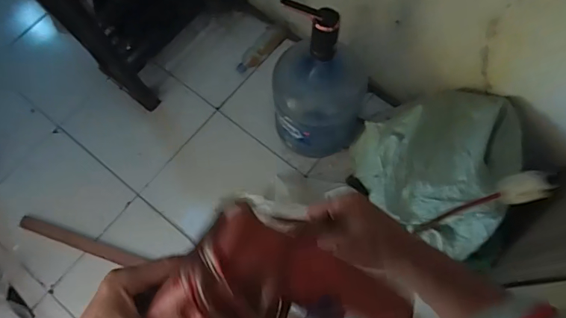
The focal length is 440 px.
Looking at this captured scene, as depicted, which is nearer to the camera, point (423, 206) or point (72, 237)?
point (423, 206)

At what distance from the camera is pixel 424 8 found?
1.104 metres

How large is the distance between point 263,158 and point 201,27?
1.925 feet

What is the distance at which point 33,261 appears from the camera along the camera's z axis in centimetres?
135.5

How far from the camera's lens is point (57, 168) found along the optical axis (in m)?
1.504

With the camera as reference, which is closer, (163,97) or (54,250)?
(54,250)

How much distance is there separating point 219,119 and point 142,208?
0.393 metres

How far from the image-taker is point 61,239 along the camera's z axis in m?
1.393

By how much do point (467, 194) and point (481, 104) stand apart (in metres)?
0.264

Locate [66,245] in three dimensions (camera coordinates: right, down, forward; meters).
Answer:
(-0.685, 0.275, 1.387)

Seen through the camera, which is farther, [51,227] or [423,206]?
[51,227]

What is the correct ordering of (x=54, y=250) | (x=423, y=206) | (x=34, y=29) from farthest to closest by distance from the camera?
(x=34, y=29)
(x=54, y=250)
(x=423, y=206)

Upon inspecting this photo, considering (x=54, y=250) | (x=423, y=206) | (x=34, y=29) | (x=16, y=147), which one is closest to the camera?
(x=423, y=206)

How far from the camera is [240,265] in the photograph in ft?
1.041

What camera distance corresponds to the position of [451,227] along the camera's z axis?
43.07 inches

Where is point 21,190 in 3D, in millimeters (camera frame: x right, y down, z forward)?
(-885, 107, 1486)

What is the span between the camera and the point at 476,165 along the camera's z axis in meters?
1.014

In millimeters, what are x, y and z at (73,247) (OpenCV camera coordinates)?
(-661, 279, 1387)

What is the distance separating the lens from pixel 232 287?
1.035 feet

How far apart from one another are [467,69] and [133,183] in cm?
107.8

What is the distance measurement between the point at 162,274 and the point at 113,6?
1.385 metres

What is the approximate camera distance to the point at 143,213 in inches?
56.31

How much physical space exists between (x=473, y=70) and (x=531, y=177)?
669 millimetres
